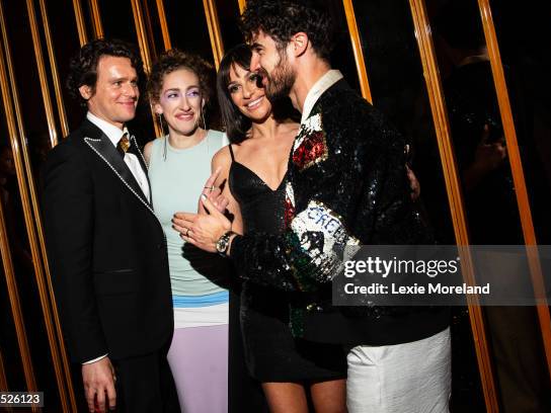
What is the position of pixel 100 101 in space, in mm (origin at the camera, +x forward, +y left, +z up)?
(1842, 657, 394)

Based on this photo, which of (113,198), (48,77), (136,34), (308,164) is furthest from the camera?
(48,77)

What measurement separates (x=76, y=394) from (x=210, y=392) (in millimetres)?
1321

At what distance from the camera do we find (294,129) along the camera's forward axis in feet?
6.05

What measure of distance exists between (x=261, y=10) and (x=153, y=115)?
108 cm

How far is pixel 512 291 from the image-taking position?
6.29ft

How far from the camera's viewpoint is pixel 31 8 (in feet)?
8.06

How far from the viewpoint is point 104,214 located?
169cm

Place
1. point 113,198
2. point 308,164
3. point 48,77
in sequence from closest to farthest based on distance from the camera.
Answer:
point 308,164 → point 113,198 → point 48,77

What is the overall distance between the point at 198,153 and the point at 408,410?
1.19 m

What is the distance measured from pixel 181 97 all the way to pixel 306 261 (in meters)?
1.07

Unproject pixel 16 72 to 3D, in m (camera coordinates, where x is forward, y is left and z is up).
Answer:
(2.64, 1.40, 0.72)

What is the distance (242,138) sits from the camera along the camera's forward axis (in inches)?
75.3

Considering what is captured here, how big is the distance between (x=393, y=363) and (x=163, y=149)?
123cm

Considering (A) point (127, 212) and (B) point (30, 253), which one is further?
(B) point (30, 253)

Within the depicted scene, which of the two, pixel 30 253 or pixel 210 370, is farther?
pixel 30 253

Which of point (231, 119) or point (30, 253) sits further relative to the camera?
point (30, 253)

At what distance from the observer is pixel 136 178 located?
1840 millimetres

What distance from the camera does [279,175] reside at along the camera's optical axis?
1734 millimetres

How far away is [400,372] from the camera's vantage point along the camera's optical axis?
1.20 meters

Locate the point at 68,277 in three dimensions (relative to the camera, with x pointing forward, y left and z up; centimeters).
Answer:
(164, 69, -24)

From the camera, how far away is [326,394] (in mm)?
1670

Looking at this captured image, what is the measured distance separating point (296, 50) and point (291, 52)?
15 millimetres
